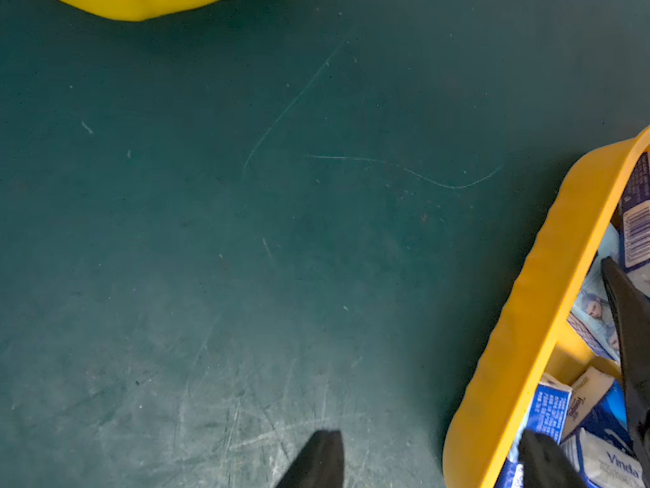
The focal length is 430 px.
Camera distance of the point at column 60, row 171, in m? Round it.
0.21 m
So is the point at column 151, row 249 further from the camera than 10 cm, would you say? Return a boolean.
true
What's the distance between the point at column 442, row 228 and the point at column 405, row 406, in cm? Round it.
9 cm
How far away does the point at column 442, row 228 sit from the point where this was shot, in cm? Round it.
23 cm
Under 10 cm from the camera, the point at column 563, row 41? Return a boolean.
false
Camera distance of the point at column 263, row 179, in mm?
221 mm
